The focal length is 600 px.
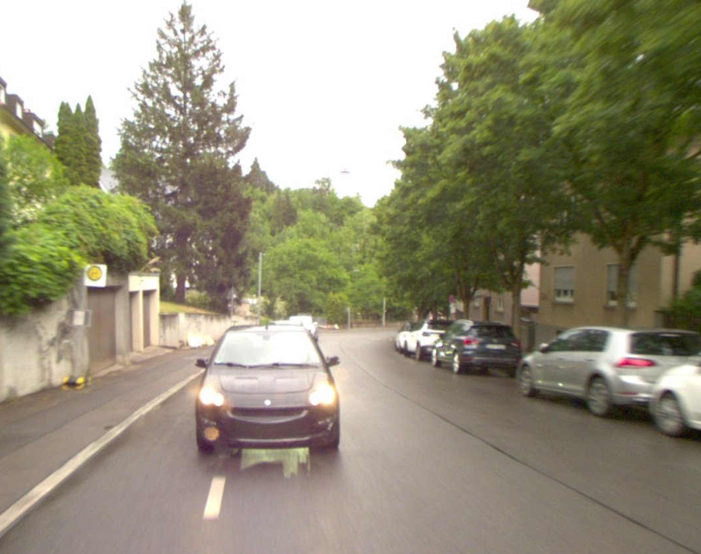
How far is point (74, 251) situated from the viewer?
11195 mm

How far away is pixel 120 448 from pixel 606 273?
2044 cm

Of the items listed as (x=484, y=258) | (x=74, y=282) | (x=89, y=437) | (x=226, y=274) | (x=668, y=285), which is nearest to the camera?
(x=89, y=437)

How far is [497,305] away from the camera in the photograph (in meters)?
39.3

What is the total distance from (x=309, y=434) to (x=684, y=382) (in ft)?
16.5

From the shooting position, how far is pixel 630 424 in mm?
10882

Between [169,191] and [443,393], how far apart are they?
3261cm

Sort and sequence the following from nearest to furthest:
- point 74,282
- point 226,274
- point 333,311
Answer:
1. point 74,282
2. point 226,274
3. point 333,311

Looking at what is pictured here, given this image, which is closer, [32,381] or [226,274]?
[32,381]

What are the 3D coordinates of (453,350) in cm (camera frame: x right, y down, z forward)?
(275, 222, 1842)

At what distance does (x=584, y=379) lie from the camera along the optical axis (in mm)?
10651

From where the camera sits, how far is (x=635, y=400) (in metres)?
9.56

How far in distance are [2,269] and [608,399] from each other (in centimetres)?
912

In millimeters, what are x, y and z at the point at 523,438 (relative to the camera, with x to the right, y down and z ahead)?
(2214, 2223, 8631)

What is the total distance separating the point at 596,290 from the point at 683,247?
7.42m

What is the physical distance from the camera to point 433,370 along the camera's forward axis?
778 inches

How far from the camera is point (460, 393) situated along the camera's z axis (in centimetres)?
1379

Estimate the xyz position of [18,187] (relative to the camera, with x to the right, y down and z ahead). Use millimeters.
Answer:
(-9637, -2598, 15976)

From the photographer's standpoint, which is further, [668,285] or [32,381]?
[668,285]

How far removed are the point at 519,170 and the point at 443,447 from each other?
812cm

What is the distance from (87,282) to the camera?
38.5 feet

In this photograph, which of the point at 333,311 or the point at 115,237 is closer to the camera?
the point at 115,237

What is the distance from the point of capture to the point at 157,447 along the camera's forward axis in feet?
24.1
